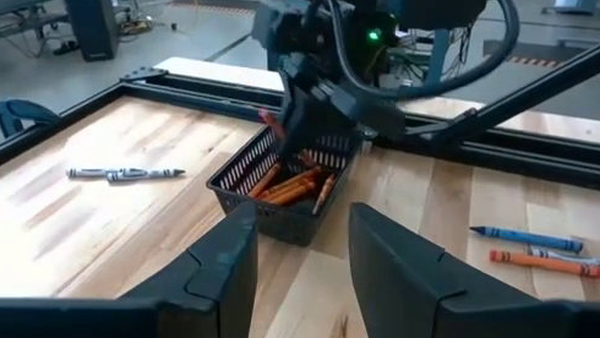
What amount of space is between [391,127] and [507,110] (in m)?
0.218

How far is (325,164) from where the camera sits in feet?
1.552

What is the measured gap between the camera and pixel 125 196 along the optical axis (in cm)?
43.3

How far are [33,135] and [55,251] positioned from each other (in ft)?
0.774

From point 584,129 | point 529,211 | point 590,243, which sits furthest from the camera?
point 584,129

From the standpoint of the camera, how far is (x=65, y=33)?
3.581 metres

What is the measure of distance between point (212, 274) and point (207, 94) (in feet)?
1.898

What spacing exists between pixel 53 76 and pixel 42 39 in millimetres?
794

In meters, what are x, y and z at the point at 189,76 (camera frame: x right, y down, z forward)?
(-0.193, -0.161, 0.672)

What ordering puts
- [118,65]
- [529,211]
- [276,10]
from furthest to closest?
1. [118,65]
2. [529,211]
3. [276,10]

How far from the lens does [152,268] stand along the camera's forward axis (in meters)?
0.350

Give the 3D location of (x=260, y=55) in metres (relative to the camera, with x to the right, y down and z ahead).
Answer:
(-0.331, -0.930, 3.210)

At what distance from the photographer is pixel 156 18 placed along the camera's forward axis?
4221 mm

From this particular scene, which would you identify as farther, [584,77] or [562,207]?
[562,207]

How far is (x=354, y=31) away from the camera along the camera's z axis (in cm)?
31.4

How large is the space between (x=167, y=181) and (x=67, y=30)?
13.221 ft

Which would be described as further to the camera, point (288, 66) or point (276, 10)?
point (288, 66)

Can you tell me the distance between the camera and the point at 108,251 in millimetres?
365

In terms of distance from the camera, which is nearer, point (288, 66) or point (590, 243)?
point (288, 66)

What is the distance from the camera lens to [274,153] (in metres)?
0.474

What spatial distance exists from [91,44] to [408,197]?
3494 mm

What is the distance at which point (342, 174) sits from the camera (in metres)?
0.390

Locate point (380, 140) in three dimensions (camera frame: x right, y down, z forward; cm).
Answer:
(10.3, -3.8, 52.2)
